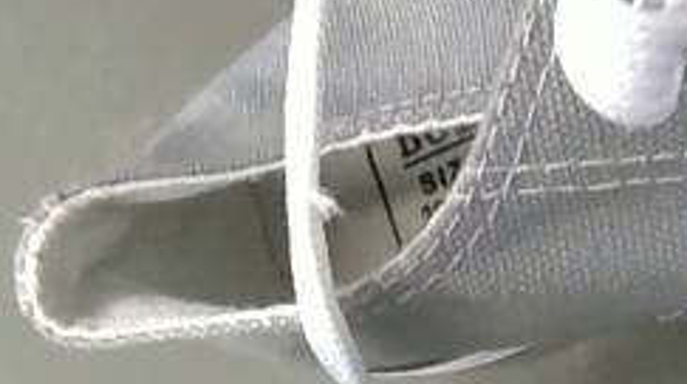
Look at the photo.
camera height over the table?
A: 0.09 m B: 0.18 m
B
